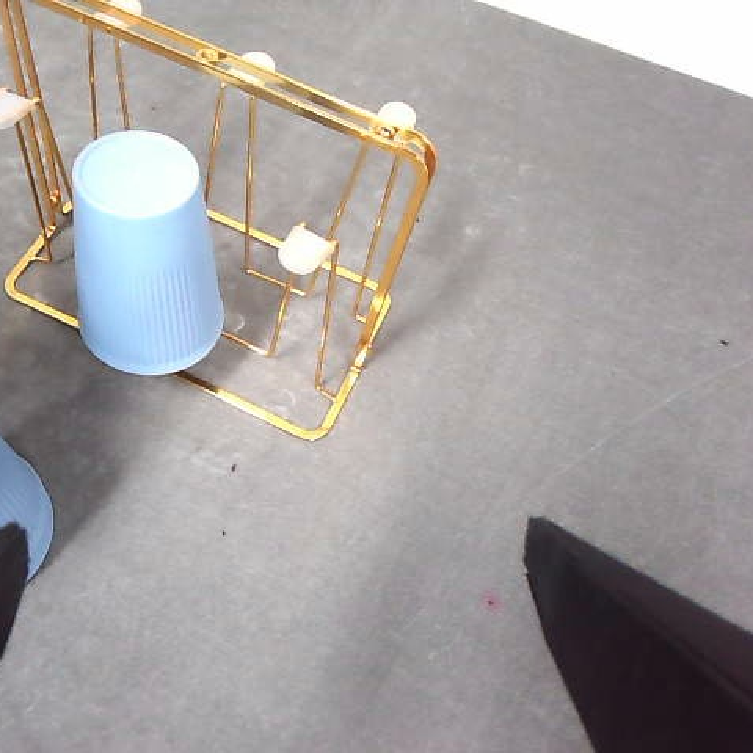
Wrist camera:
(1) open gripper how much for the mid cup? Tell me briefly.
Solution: 68 mm, roughly.
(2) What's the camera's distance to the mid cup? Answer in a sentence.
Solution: Its depth is about 323 mm.
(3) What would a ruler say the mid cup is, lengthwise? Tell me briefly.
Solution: Roughly 123 mm at its longest.
